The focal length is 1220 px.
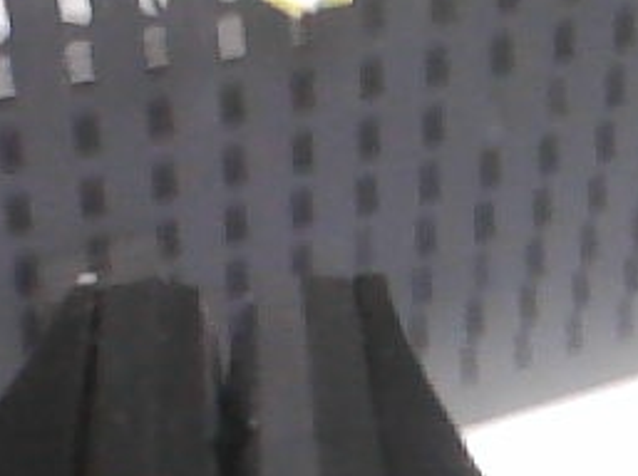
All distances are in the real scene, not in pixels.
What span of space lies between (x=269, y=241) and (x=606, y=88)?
86 mm

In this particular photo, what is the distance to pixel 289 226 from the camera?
0.910ft

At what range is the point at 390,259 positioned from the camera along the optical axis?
295 mm

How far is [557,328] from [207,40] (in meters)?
0.139

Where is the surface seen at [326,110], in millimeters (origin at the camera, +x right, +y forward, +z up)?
(2, 262, 27)

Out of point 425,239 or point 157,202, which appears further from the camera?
point 425,239

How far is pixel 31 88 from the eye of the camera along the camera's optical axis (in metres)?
0.232

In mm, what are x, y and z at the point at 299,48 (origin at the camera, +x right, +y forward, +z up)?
(-4, 250, 39)

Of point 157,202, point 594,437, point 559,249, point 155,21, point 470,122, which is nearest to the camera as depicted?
point 155,21

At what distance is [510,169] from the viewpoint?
0.293m

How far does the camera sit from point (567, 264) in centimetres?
31.9

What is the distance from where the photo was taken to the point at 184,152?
255 millimetres

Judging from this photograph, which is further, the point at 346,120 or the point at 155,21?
the point at 346,120

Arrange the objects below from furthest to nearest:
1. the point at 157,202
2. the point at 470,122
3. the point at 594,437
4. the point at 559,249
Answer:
the point at 594,437 → the point at 559,249 → the point at 470,122 → the point at 157,202

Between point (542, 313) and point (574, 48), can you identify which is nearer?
point (574, 48)

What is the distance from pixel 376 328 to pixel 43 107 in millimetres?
148

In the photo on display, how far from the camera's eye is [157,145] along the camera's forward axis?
251 millimetres

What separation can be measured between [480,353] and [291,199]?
80 mm

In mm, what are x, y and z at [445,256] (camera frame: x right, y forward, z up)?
(30, 301, -4)

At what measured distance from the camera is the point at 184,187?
0.260 m

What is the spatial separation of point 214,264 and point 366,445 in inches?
7.41

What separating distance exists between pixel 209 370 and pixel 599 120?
0.701ft

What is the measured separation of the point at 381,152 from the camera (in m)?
0.275
